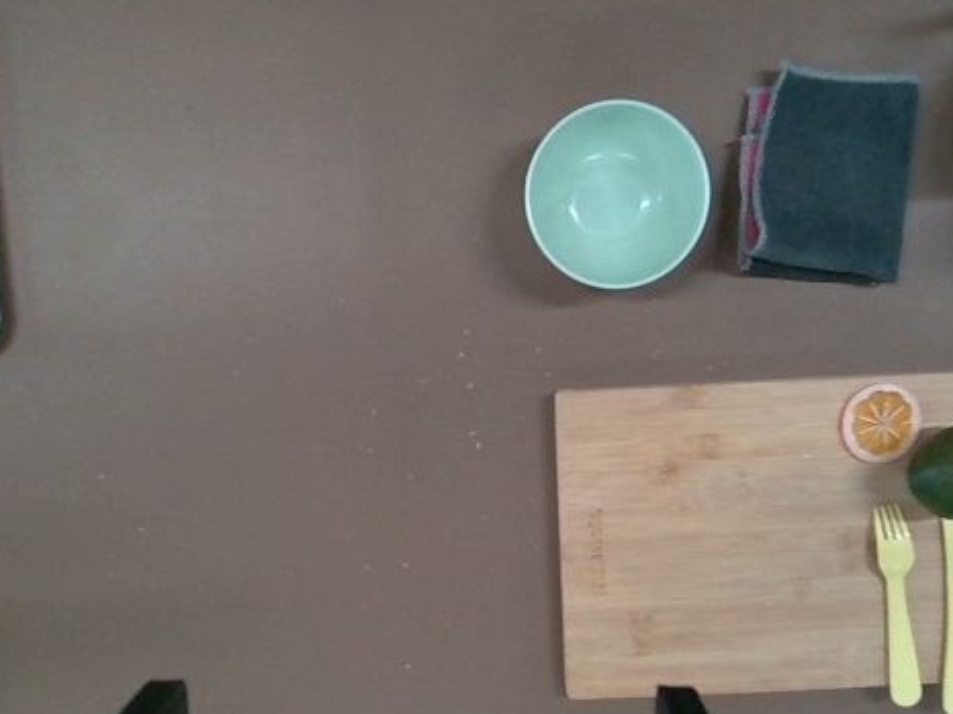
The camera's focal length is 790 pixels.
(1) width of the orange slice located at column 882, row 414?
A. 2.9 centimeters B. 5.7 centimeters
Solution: B
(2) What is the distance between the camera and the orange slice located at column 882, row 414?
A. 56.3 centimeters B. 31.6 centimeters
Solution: A
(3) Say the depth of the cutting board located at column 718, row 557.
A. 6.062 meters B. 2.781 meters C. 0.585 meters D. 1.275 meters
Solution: C
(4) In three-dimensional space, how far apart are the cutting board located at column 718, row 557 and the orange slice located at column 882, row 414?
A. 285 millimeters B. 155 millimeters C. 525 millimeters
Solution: B
